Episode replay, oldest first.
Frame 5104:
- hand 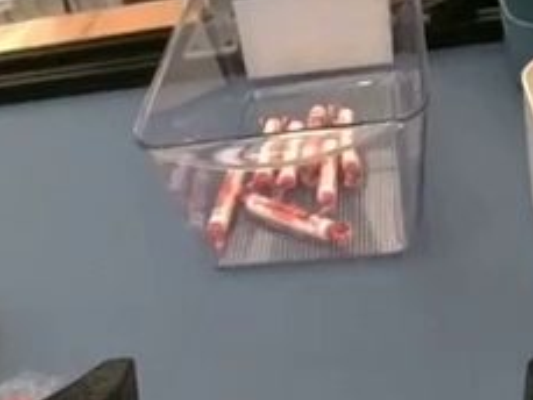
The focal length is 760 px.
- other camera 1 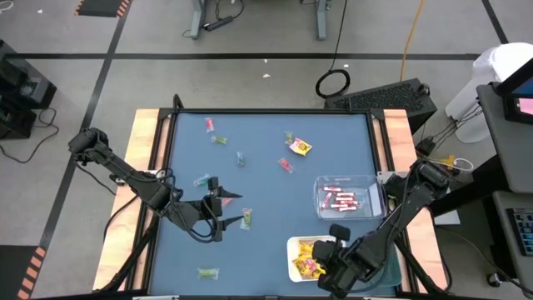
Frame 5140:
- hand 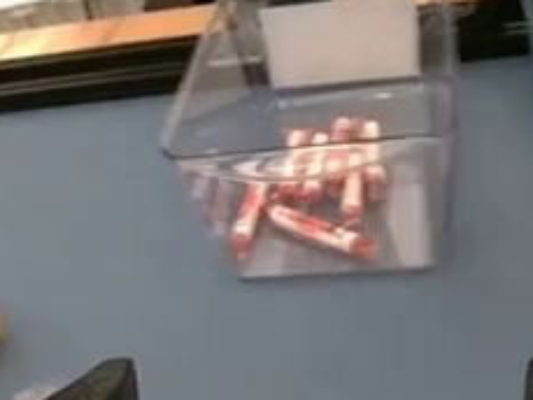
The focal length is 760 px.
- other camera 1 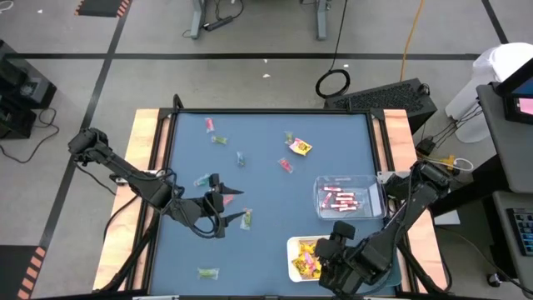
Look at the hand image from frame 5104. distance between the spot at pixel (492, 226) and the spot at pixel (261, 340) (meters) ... 0.153
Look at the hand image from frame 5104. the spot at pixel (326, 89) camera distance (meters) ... 0.592
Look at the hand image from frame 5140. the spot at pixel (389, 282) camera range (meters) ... 0.436
